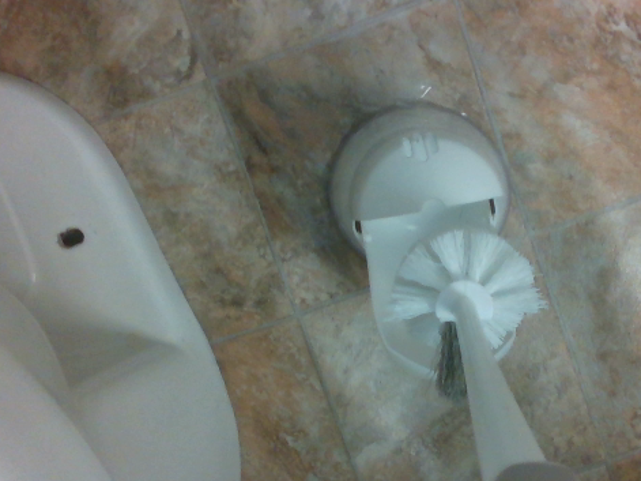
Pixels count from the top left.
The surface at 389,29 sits 62cm from the camera.
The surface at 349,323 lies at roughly 65cm from the camera.
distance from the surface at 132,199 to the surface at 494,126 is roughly 28cm
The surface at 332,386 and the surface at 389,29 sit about 28cm from each other.
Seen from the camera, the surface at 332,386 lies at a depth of 66cm.
